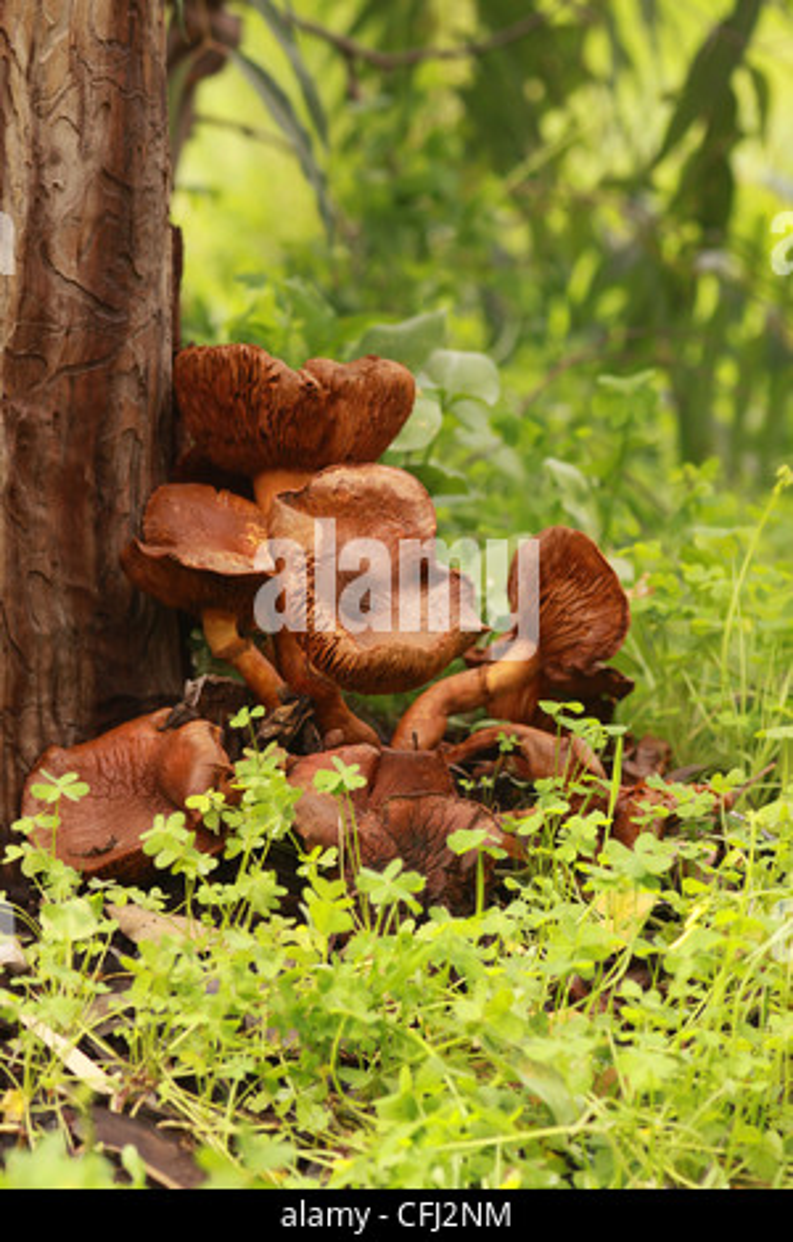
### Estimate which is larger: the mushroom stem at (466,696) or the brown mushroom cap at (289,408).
brown mushroom cap

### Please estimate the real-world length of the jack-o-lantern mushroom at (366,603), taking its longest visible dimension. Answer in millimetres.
95

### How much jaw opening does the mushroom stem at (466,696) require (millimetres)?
14

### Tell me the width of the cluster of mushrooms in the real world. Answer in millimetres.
215

